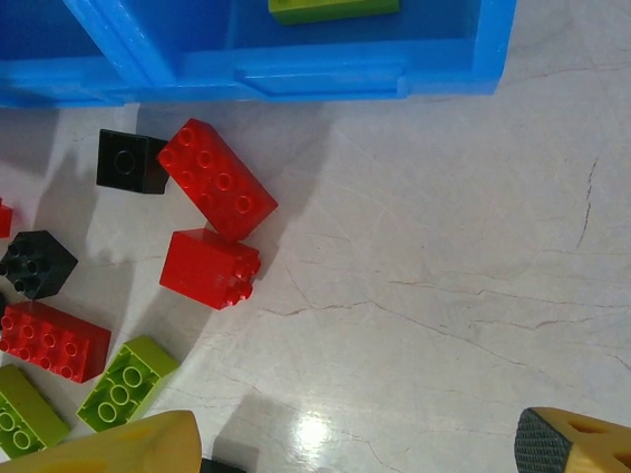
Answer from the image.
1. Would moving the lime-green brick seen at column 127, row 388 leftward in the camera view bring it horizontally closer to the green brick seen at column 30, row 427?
Yes
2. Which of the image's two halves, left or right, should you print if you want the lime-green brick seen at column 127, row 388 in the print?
Left
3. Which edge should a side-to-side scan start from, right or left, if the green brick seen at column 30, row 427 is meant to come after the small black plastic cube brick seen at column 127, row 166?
Right
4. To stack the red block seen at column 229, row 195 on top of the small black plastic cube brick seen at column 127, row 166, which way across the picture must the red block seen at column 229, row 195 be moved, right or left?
Left
